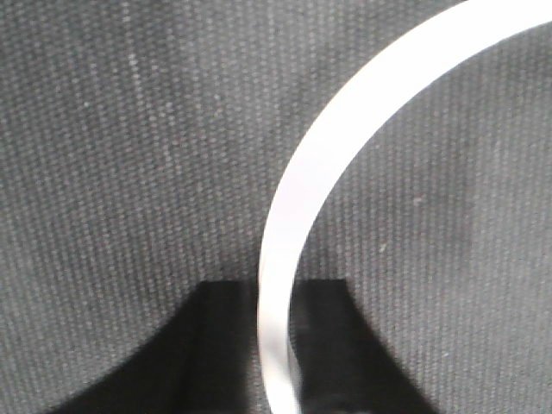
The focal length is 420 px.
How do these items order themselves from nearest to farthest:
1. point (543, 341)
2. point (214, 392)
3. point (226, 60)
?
point (214, 392), point (226, 60), point (543, 341)

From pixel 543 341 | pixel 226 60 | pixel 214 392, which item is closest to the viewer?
pixel 214 392

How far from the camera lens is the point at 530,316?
12.7 cm

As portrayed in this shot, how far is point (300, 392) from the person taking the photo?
0.073 meters

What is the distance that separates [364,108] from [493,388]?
0.104 meters

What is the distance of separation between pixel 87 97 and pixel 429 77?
7.8 centimetres

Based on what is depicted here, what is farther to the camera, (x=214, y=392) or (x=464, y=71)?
(x=464, y=71)

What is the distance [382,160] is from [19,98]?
9.1cm

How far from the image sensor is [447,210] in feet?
0.380

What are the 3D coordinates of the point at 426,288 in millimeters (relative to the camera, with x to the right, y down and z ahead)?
(46, 29, 123)

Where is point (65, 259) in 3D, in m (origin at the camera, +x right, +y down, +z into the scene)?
(-0.054, 0.019, 0.116)

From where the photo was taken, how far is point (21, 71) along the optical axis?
10.1 centimetres

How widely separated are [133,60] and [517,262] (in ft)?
0.383

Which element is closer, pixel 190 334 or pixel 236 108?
pixel 190 334

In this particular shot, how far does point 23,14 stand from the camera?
9.8cm

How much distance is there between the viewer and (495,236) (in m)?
0.119

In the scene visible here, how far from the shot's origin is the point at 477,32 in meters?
0.086

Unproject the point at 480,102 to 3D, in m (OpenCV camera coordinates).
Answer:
(0.054, -0.022, 0.108)

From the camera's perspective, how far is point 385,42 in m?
0.102

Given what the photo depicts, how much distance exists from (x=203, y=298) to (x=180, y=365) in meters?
0.024

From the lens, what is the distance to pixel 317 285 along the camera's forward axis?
103 mm

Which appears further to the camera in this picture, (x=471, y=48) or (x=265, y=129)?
(x=265, y=129)

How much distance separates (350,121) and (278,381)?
66 mm
